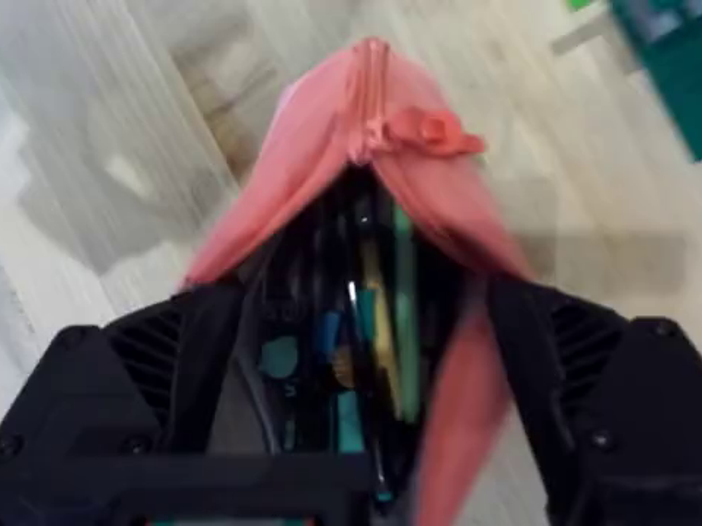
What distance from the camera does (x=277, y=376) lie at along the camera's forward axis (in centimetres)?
25.3

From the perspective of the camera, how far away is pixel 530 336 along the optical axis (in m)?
0.144

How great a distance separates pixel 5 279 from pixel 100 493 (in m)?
0.250

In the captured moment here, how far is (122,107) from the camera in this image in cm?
28.5

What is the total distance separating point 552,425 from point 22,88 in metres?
0.311

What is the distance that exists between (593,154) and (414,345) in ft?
0.418

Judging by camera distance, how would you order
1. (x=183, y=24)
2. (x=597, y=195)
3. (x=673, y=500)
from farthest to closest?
(x=183, y=24), (x=597, y=195), (x=673, y=500)

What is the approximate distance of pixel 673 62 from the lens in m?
0.247

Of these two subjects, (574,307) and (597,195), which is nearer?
(574,307)

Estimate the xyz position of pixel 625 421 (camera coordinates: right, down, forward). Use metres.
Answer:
(0.055, 0.032, 0.107)

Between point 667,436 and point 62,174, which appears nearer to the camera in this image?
point 667,436

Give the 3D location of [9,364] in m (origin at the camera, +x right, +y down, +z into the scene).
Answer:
(-0.187, 0.056, 0.298)

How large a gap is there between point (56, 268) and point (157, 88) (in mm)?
111

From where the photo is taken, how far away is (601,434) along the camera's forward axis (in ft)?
0.344

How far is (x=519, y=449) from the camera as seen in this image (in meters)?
0.266

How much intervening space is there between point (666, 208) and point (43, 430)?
264 mm

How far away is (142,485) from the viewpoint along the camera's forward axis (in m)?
0.095

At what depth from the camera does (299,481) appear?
0.094m

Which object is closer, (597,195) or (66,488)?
(66,488)

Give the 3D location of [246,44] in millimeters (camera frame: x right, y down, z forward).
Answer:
(-54, -113, 275)

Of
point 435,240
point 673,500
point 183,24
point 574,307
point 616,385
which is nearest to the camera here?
point 673,500

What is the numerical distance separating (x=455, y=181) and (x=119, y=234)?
0.182m

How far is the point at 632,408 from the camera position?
0.362 ft
